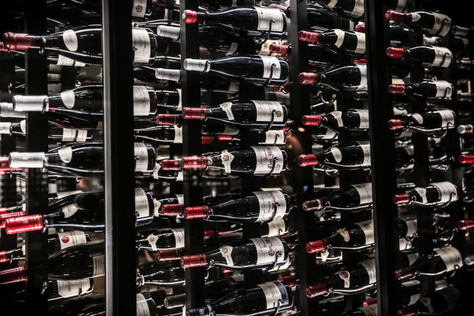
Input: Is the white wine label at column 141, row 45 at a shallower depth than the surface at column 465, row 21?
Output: yes
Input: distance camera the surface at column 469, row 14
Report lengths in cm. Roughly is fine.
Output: About 188 cm from the camera.
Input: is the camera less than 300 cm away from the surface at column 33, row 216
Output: yes
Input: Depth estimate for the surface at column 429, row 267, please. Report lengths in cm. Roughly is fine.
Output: Estimated at 184 cm.
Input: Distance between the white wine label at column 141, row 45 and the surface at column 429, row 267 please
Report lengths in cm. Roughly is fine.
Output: Around 103 cm.
